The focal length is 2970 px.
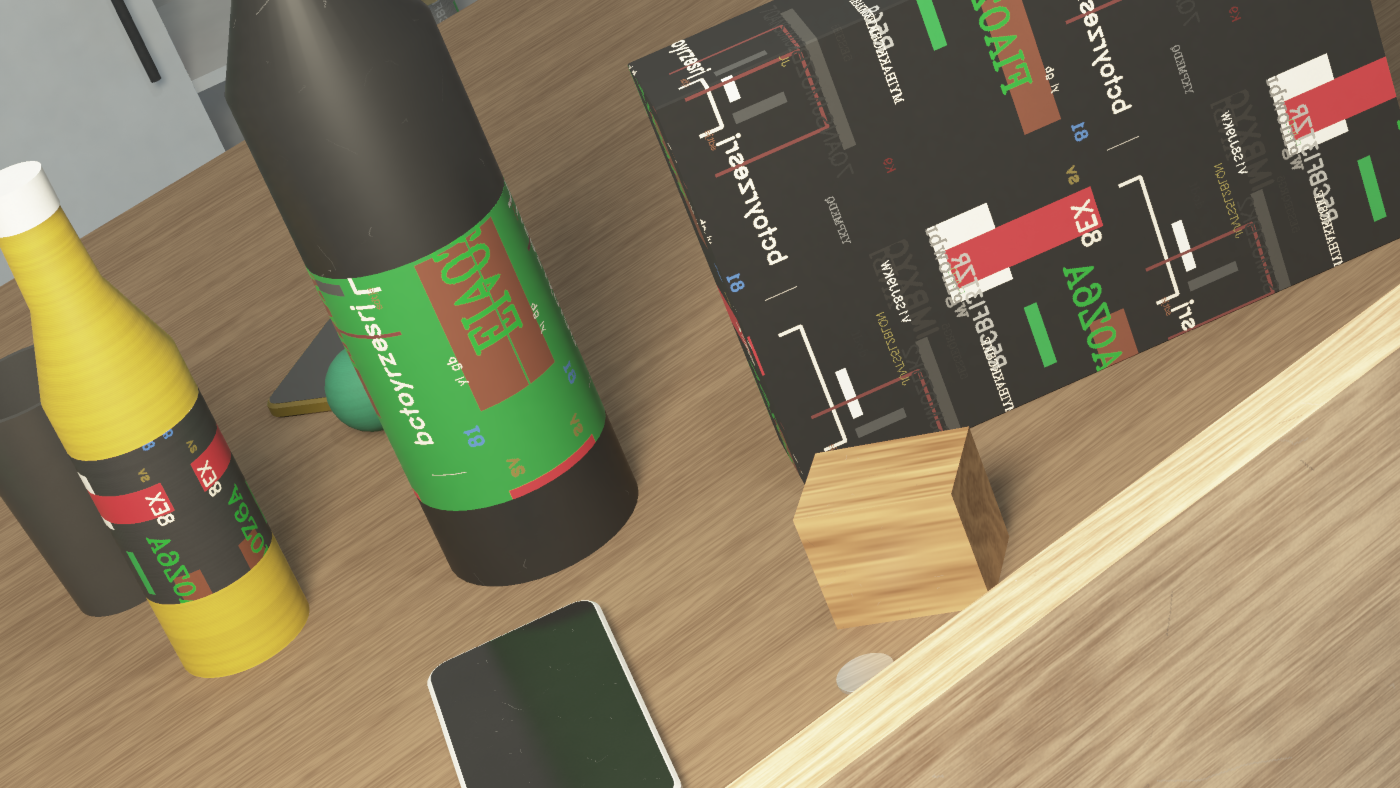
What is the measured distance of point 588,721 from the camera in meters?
1.12

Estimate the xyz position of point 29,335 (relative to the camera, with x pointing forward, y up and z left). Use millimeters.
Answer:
(1658, 33, 374)

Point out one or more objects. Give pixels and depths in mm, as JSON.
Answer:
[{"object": "coin", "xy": [861, 671], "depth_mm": 1099}]

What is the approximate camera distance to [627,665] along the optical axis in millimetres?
1162

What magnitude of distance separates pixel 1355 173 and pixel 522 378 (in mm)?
349

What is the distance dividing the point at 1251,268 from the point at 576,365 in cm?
28.0

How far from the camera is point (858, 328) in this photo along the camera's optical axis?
1190 mm

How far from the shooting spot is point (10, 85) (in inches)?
111.38

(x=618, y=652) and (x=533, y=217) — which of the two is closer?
(x=618, y=652)

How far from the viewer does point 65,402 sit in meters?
1.20

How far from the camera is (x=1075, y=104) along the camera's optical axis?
3.837ft

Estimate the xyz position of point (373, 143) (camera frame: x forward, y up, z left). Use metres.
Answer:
(1.144, 0.096, 0.126)

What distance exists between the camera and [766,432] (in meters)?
1.28

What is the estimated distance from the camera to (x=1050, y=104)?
1.17 meters

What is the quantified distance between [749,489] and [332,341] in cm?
32.9

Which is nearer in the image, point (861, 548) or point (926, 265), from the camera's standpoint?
point (861, 548)

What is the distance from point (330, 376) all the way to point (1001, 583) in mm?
747
